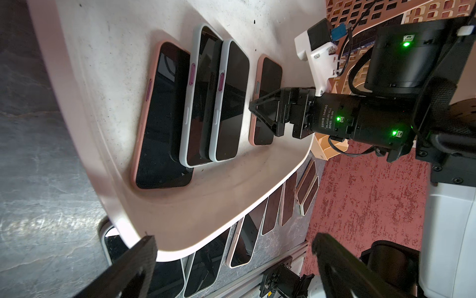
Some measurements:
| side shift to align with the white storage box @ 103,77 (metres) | 0.117 left |
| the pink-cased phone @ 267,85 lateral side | right |
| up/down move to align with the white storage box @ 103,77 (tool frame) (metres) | 0.074 up |
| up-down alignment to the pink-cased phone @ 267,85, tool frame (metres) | 0.045 up |
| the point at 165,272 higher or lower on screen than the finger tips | lower |
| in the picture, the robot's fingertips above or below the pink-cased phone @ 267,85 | below |
